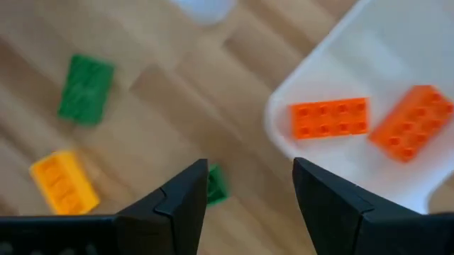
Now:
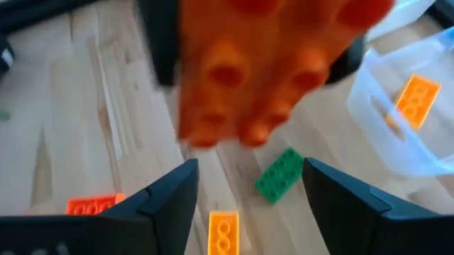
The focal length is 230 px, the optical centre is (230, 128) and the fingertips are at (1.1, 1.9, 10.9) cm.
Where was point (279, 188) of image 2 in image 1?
[81, 105]
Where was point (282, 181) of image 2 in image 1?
[80, 96]
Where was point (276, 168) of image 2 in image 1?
[70, 84]
